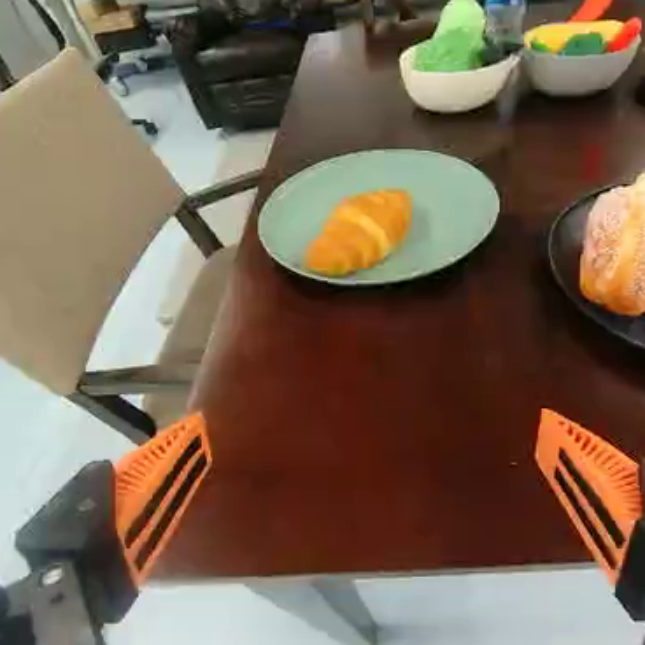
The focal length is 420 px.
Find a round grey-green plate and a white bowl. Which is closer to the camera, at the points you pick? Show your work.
Round grey-green plate: at (453, 218), depth ≈ 43.8 cm
White bowl: at (456, 85), depth ≈ 57.7 cm
Compare the depths: 43.8 < 57.7
Closer to the camera: round grey-green plate
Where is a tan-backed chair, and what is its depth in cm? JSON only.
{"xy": [23, 221], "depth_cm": 48.6}
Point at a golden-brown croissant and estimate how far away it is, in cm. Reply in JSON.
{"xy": [365, 232], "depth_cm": 39.3}
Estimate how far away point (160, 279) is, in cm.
163.8
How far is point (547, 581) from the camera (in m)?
0.83
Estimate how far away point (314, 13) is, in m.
2.31
